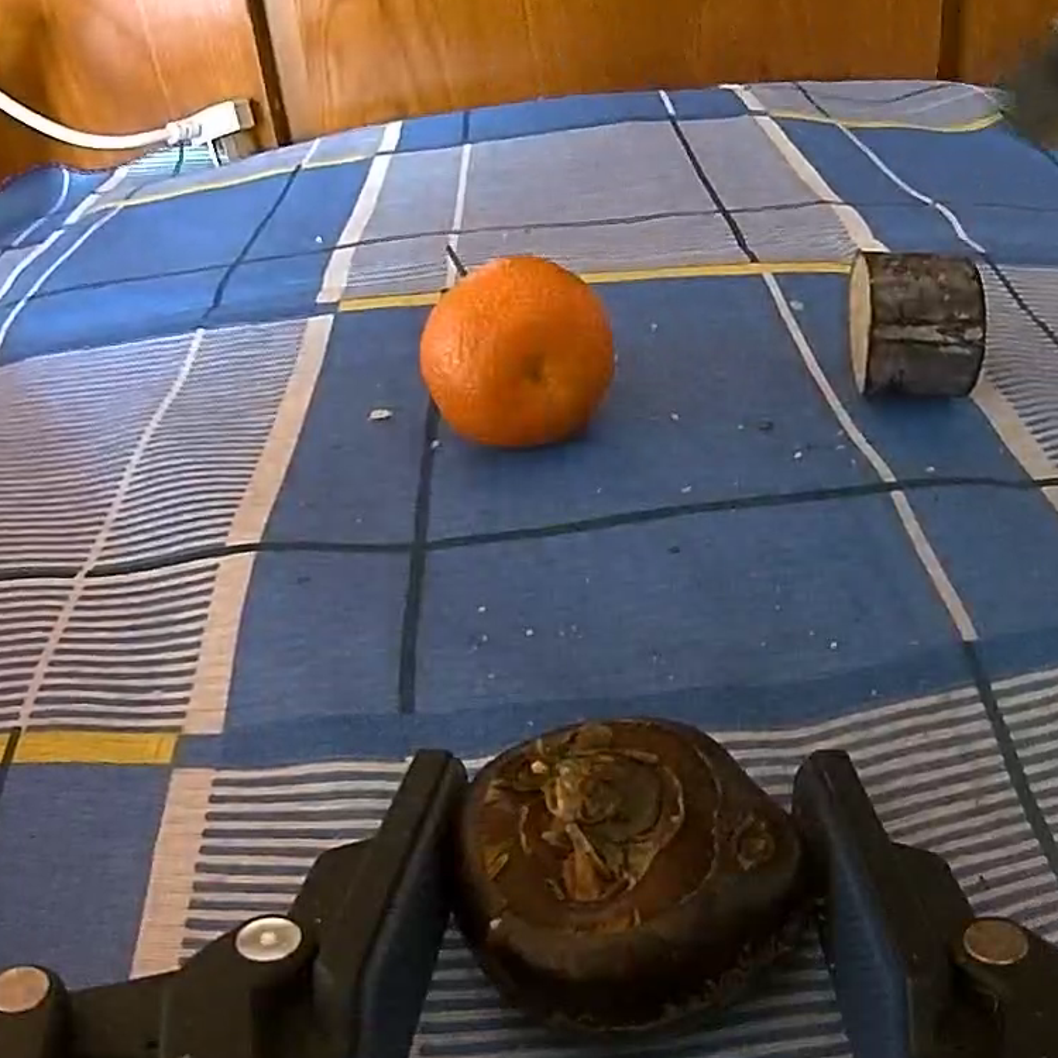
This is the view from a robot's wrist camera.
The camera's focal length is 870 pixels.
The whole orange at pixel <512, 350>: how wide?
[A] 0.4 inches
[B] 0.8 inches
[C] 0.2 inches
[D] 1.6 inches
D
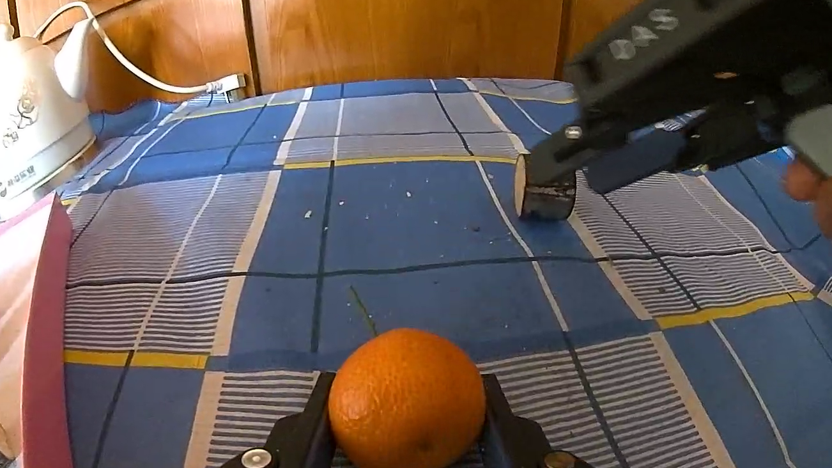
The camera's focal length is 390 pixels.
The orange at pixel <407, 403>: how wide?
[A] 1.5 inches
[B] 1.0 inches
A
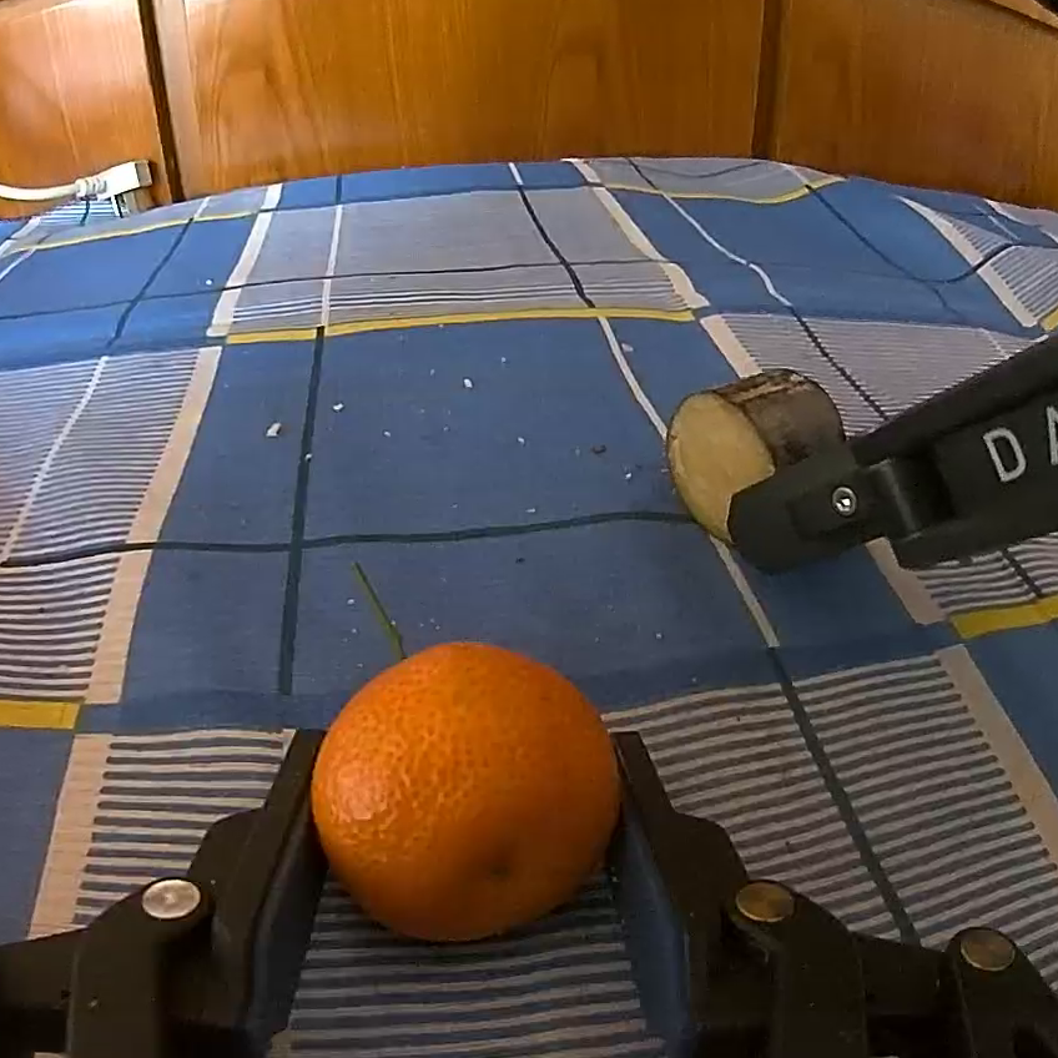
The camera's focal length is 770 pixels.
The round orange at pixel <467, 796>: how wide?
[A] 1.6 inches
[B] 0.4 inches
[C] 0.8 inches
A
